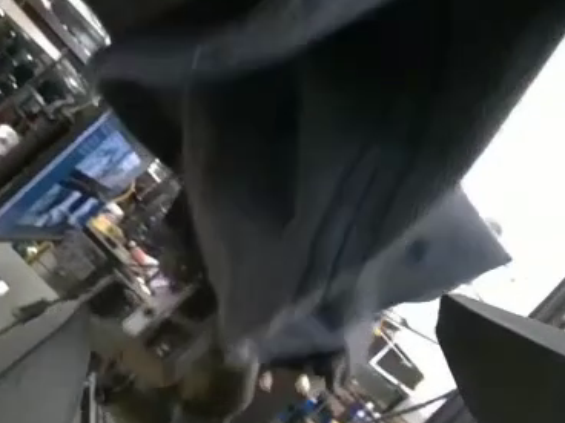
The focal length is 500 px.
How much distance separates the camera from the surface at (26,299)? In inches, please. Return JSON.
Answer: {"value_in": 47.6}
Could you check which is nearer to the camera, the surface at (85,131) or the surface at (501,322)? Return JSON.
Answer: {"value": "surface at (501,322)"}
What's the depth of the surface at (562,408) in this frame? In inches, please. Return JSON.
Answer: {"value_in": 3.1}
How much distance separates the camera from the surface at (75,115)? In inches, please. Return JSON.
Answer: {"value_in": 36.5}
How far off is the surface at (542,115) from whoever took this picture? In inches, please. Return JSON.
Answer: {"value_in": 113.6}
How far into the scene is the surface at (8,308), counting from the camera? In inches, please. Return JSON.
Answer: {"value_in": 42.5}
